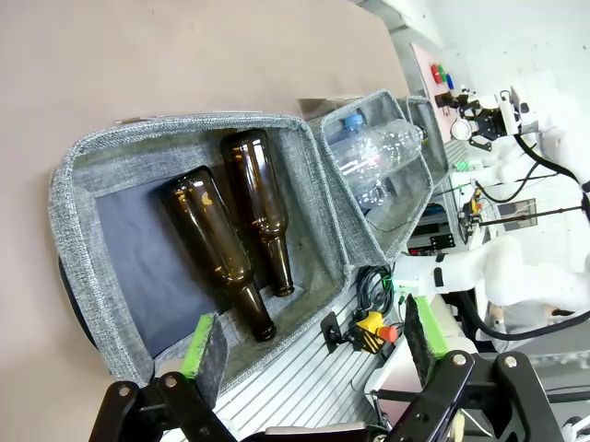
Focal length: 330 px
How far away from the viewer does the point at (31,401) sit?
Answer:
0.183 meters.
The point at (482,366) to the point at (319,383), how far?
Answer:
0.655 meters.
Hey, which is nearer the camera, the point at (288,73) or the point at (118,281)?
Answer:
The point at (118,281).
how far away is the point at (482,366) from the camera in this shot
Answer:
0.093 meters.
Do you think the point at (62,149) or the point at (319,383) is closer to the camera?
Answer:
The point at (62,149).
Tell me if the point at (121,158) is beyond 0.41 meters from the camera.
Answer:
Nope.
